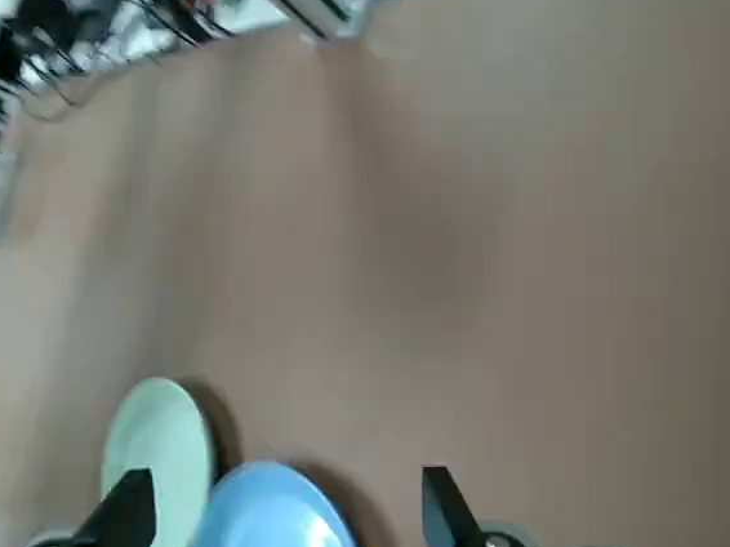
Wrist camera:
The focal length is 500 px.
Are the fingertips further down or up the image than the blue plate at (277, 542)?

Up

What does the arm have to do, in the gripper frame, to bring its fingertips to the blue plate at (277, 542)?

Left 28 mm / down 186 mm / forward 254 mm

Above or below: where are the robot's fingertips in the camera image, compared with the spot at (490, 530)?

Above

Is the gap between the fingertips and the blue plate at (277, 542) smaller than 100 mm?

No

